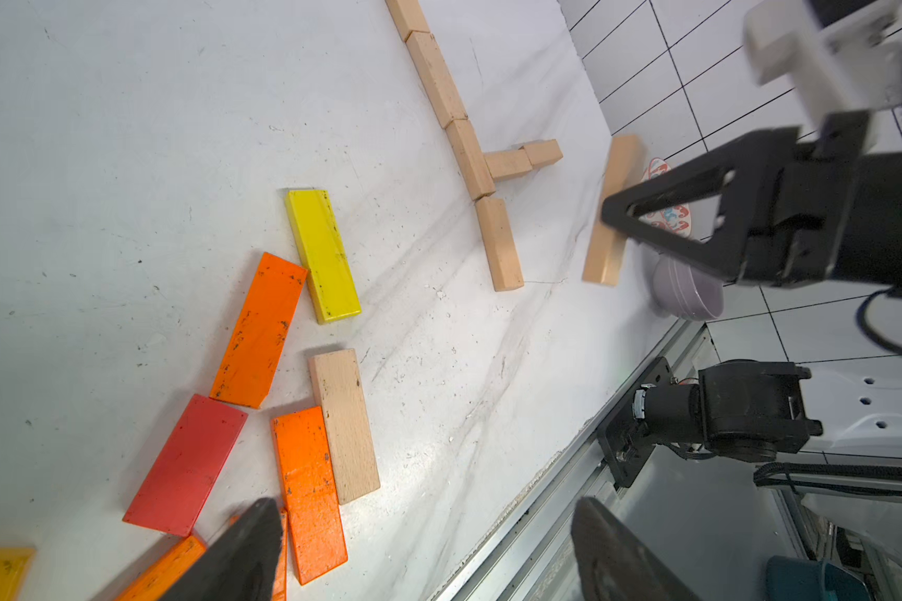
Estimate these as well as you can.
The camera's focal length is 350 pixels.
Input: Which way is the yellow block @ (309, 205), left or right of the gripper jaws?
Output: left
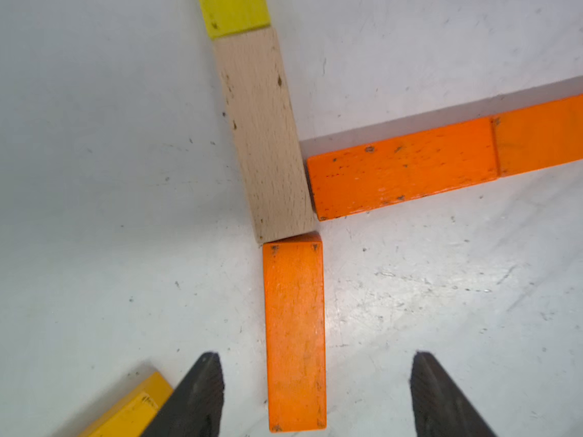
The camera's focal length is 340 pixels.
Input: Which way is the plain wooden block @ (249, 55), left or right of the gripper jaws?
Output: left
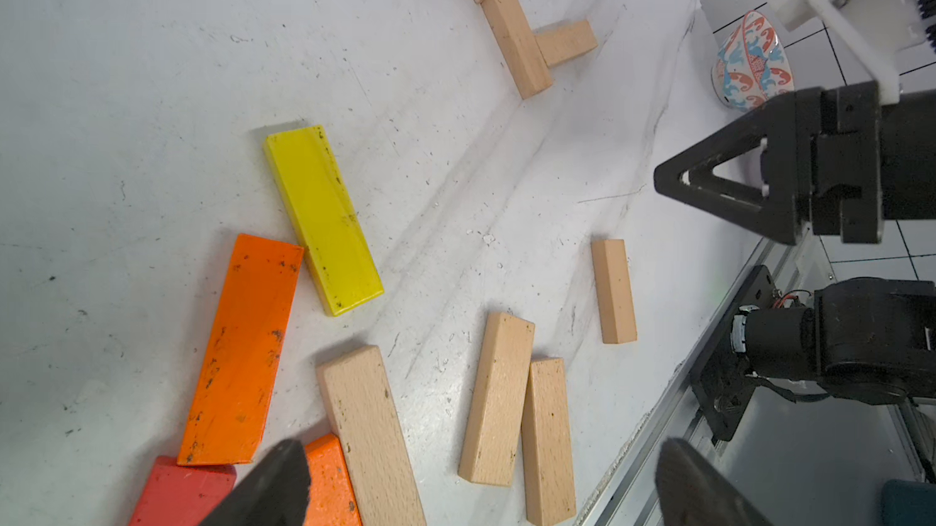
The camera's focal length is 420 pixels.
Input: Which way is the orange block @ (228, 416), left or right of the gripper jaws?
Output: left
